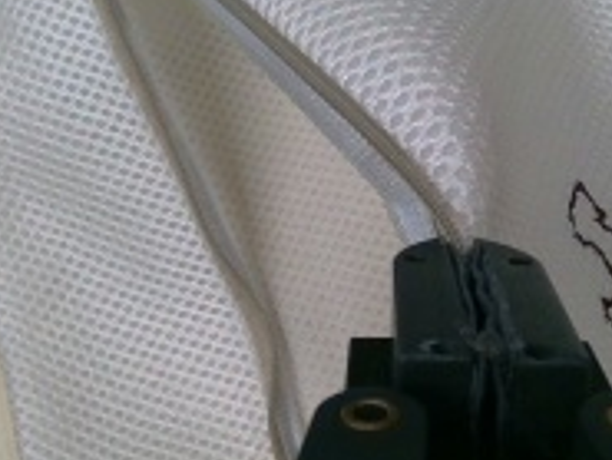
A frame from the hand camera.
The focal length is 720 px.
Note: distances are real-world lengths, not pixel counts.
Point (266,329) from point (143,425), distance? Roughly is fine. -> 4 centimeters
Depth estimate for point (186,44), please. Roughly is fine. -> 20 centimeters
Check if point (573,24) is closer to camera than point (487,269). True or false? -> False
